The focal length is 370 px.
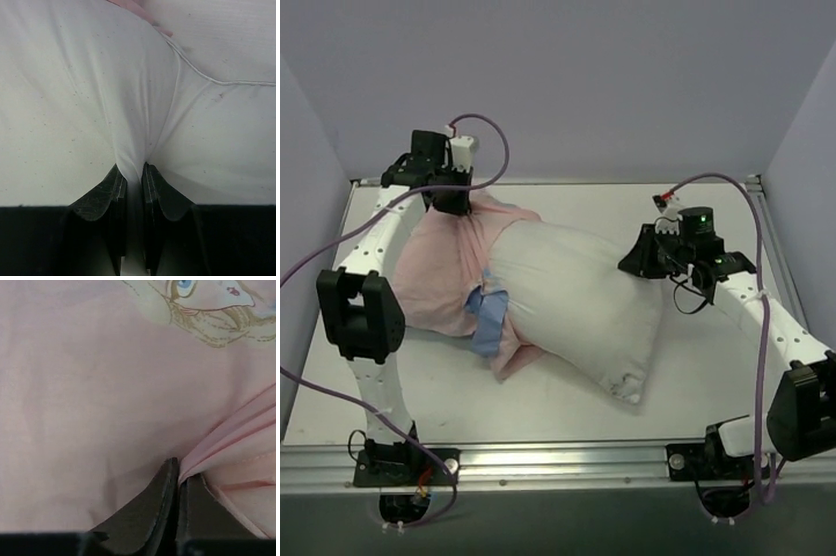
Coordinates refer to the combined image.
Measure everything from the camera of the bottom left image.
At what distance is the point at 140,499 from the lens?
9.9cm

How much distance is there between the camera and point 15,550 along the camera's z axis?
0.034 metres

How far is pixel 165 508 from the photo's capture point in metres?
0.092

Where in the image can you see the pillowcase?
[67, 383]

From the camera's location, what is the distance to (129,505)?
0.314 ft

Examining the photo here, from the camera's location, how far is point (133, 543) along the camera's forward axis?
0.225 feet

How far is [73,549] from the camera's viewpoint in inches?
1.34

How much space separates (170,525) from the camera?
3.28 inches
